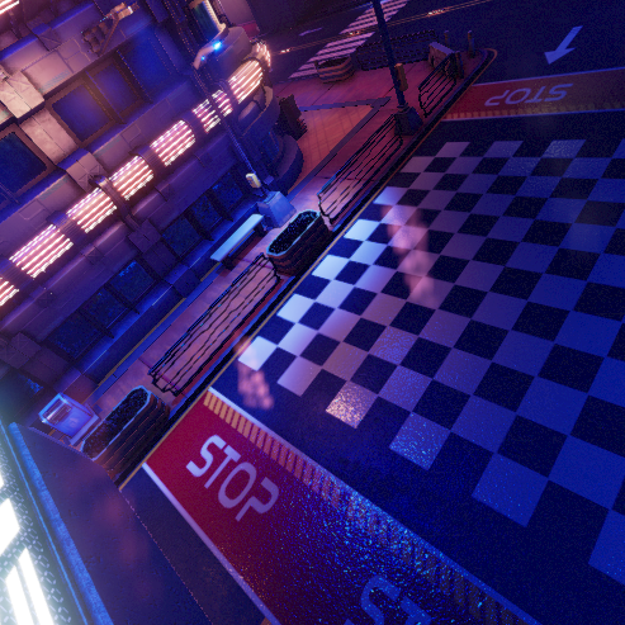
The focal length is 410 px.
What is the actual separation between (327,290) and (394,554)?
7357mm

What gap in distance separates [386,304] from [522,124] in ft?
28.1

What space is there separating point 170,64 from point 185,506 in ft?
43.8

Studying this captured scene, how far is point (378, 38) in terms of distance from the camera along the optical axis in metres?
26.7

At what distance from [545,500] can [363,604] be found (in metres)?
3.53

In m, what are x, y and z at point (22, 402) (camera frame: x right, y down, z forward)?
(-9.28, 2.90, 13.10)

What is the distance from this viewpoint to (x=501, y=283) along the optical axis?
9.90m

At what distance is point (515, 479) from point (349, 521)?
314 centimetres

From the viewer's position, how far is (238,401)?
10957 millimetres

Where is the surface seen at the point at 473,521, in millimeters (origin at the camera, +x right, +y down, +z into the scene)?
(2781, 3611, 6862)

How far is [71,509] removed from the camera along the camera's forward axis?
207 cm

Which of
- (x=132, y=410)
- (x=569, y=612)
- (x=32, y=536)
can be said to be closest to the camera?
(x=32, y=536)

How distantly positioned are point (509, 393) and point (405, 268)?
15.8ft

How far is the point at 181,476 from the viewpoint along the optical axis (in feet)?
33.2

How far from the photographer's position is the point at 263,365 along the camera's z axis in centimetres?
1147

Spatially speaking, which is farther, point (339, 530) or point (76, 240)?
point (76, 240)

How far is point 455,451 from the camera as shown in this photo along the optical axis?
774 centimetres

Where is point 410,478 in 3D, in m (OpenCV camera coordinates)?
(1.90, 3.23, 7.77)

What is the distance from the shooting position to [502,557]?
637 cm

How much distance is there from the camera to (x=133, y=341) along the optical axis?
14.4m

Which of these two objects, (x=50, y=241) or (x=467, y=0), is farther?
(x=467, y=0)

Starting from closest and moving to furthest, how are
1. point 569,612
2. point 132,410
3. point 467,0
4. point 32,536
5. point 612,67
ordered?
point 32,536
point 569,612
point 132,410
point 612,67
point 467,0

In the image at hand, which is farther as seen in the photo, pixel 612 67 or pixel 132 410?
pixel 612 67
